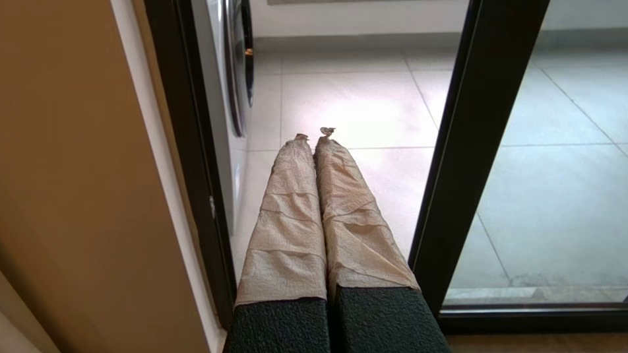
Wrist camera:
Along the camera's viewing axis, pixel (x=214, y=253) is 30.5 inches out.
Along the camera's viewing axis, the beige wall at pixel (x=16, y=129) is 18.6 inches out.
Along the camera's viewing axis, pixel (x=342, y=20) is 84.6 inches out.
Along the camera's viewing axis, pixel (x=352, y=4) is 82.8 inches out.
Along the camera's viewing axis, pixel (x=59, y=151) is 19.6 inches out.
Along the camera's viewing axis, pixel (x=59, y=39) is 16.1 inches out.
